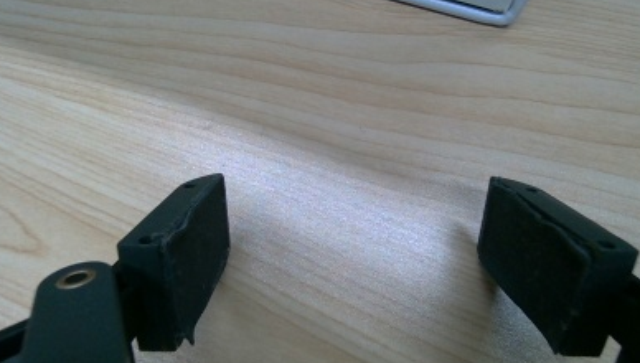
| sensor-to-surface at (426, 278) distance (mm) | 99 |
| camera depth of the surface at (454, 81) (mm) | 134 |
| which farther the surface at (12, 243) vs the surface at (464, 104) | surface at (464, 104) |
| the surface at (418, 172) vs the surface at (22, 81) nearer | surface at (418, 172) |
| the surface at (12, 243) to the surface at (426, 278) straight line (mm) | 120 |
| the surface at (456, 22) depth from viewpoint (mm) | 150 |
